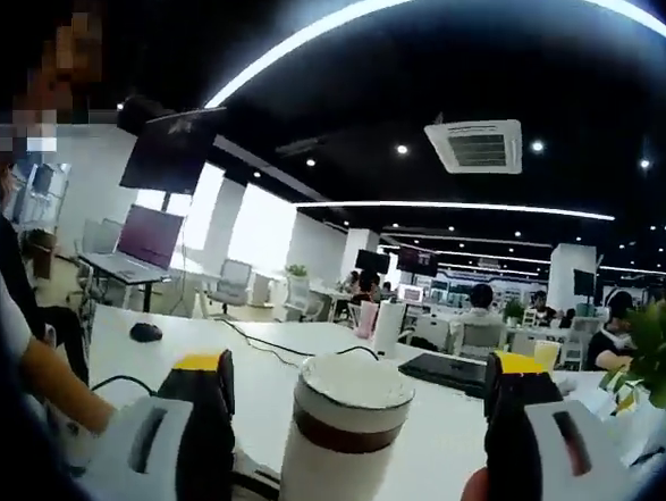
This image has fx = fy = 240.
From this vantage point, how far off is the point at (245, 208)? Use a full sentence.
From the lens, the point at (245, 208) is about 4.99 m away.
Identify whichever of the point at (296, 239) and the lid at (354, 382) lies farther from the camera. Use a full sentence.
Of the point at (296, 239) and the lid at (354, 382), the one sitting further away is the point at (296, 239).
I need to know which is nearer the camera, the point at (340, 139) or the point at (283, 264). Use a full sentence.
Of the point at (283, 264) and the point at (340, 139), the one nearer the lens is the point at (340, 139).
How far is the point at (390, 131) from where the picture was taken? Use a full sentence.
The camera's distance to the point at (390, 131) comes out to 2.65 m.
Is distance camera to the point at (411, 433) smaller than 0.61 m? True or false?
true
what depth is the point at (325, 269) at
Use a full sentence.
The estimated depth of the point at (325, 269) from the camera is 6.55 m.
